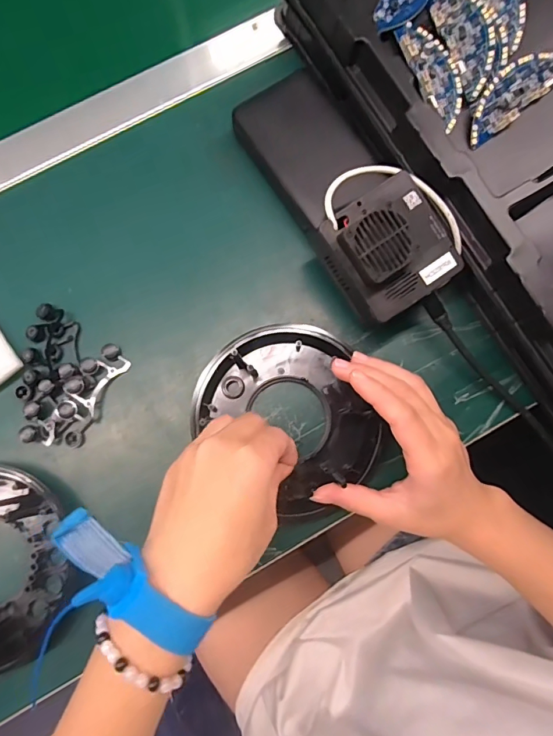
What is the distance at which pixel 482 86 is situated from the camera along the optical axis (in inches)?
12.40

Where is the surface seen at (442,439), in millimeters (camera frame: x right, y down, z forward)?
(98, 42, 263)

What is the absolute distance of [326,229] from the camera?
28.0 cm

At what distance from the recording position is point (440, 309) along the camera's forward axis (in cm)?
31.3

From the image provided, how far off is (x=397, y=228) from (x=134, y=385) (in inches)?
8.33

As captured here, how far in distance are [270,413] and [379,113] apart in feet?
0.755

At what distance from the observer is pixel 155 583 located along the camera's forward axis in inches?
8.10

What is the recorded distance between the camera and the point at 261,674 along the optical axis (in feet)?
1.406

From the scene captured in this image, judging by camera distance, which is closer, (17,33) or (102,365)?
(102,365)

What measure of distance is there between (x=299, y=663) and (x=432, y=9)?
552mm

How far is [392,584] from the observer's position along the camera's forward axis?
422 millimetres

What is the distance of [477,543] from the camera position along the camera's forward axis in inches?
11.11

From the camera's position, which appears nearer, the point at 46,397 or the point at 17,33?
the point at 46,397

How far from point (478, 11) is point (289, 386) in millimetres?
300

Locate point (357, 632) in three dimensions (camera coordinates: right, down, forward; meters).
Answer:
(0.076, 0.248, 0.415)

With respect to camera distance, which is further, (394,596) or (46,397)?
(394,596)

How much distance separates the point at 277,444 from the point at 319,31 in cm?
30.7

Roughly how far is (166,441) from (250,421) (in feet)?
0.279

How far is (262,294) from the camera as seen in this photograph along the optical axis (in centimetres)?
34.4

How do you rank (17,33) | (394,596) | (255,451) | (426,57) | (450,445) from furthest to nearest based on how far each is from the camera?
(17,33)
(394,596)
(426,57)
(450,445)
(255,451)

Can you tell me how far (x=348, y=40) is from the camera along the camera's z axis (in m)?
0.309

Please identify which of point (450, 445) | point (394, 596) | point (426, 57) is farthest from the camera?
point (394, 596)

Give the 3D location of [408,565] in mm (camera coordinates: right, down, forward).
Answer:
(128, 192, 428)
